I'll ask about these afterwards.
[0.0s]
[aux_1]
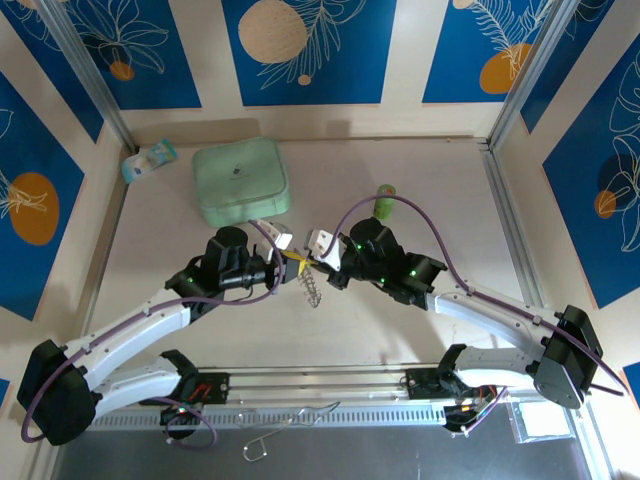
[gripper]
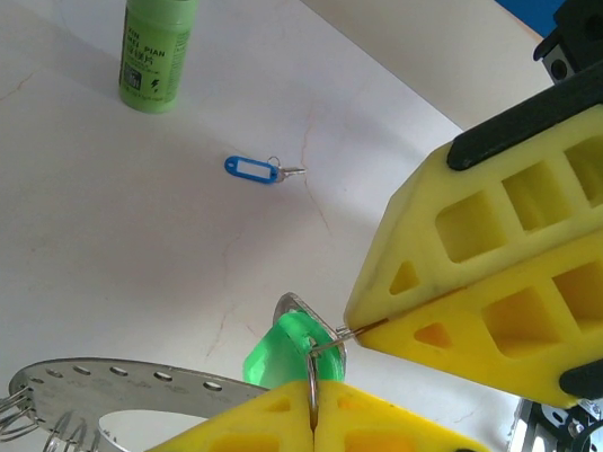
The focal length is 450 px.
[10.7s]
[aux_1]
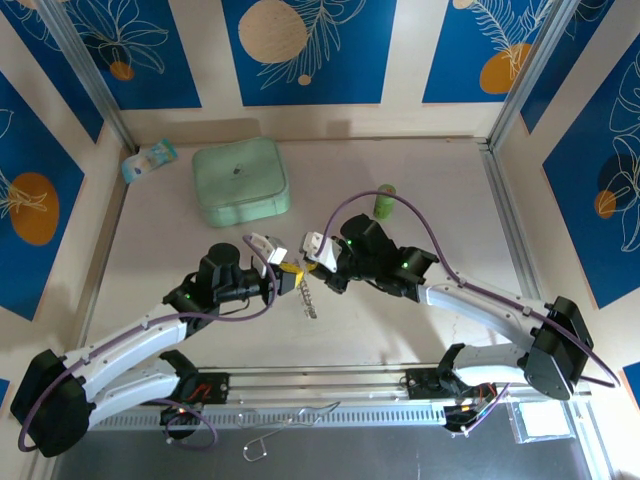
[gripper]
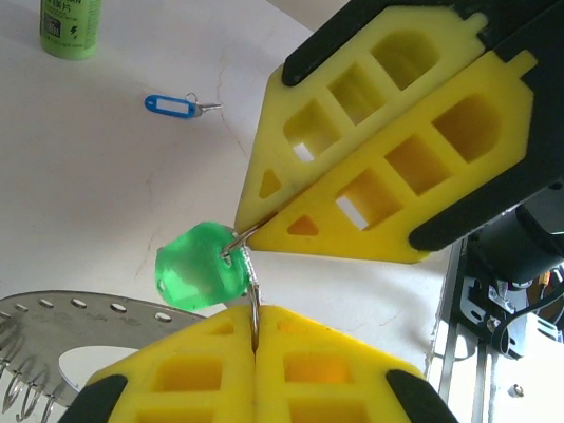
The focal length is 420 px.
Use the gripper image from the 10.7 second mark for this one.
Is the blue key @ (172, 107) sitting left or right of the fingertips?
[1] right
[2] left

2

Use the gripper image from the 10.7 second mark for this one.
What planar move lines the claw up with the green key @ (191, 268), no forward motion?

left by 0.016 metres, up by 0.006 metres

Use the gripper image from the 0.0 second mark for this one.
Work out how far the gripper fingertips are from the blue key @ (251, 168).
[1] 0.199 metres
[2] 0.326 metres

2

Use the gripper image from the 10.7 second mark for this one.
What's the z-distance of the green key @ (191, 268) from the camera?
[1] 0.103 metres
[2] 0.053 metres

1

